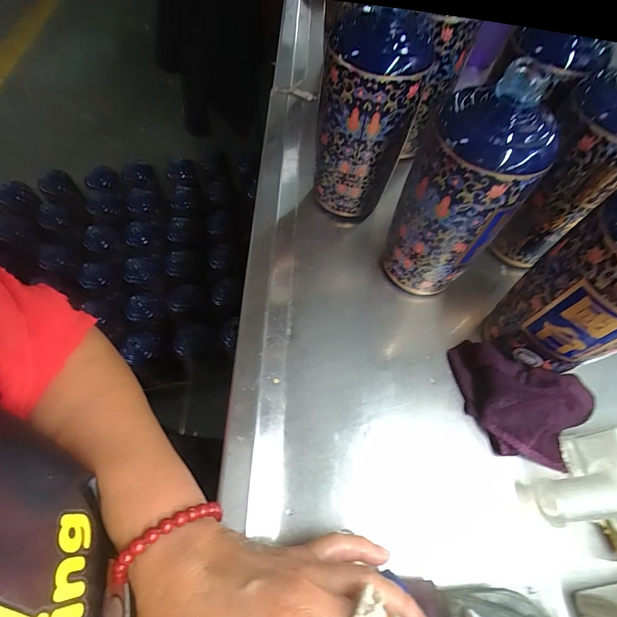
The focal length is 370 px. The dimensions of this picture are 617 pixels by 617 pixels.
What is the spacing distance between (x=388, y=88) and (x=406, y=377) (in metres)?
0.232

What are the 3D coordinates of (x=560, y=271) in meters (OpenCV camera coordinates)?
(0.167, -0.024, 0.247)

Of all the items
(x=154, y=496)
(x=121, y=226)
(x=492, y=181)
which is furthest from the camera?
(x=121, y=226)

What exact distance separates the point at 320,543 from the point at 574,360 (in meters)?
0.223

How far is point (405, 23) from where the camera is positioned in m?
0.302

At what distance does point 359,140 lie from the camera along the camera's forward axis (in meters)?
0.313

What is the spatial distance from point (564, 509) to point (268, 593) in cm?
21.0

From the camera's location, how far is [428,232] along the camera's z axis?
0.287 metres

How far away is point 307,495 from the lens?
0.276m

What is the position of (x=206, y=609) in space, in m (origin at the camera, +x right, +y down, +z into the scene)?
(-0.046, 0.137, 0.170)

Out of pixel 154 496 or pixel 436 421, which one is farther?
pixel 436 421

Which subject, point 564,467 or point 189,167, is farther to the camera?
point 189,167

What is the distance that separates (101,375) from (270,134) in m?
0.322

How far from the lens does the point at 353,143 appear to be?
12.50 inches

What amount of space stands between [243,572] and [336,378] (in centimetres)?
15.9

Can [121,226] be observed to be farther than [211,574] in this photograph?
Yes

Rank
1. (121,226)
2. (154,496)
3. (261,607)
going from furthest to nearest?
(121,226) → (154,496) → (261,607)

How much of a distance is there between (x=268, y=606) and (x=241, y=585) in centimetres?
1.6

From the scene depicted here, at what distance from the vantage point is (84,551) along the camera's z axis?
18.9 cm

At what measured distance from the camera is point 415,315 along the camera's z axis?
35.9 centimetres

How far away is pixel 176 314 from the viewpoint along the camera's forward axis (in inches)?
32.92

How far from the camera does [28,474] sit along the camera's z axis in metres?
0.181

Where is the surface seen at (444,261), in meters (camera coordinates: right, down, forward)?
(0.111, -0.038, 0.305)
